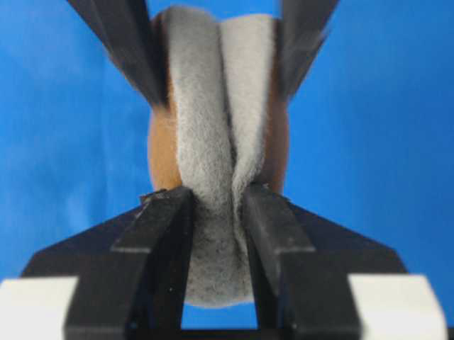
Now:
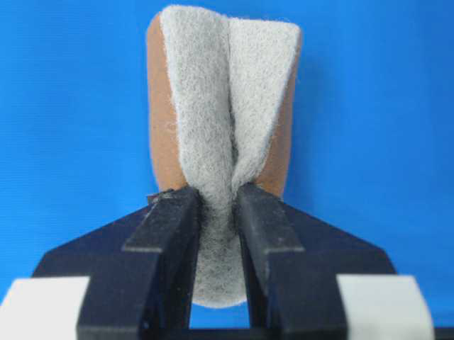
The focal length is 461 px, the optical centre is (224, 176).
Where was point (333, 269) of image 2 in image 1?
on the gripper
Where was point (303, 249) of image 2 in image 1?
on the gripper
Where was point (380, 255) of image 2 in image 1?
on the gripper
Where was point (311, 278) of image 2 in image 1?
on the gripper
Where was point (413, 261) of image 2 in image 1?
out of view
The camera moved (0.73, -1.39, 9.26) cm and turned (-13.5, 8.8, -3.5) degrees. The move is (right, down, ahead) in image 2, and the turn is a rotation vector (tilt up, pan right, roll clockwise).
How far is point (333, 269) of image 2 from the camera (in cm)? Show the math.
In image 1: it moves with the camera, so can't triangulate
Depth: about 7.7 cm
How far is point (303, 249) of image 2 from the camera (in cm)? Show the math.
In image 1: it moves with the camera, so can't triangulate
Depth: about 8.3 cm
